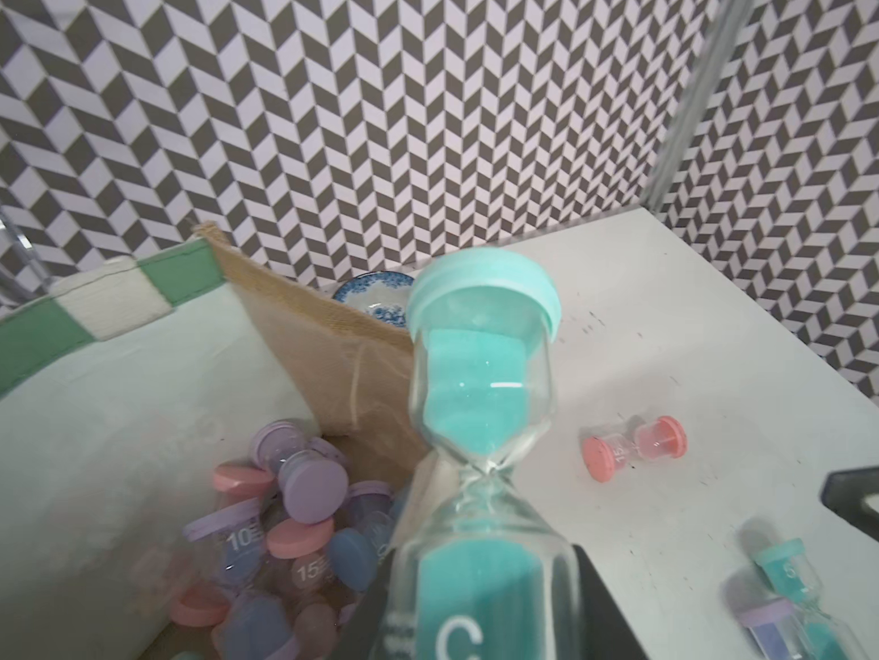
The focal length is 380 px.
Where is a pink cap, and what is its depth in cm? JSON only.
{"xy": [293, 540], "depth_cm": 26.3}
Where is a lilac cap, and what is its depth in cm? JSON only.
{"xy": [777, 609], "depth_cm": 30.7}
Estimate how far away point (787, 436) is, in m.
0.449
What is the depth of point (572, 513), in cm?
37.9
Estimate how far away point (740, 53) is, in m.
0.573
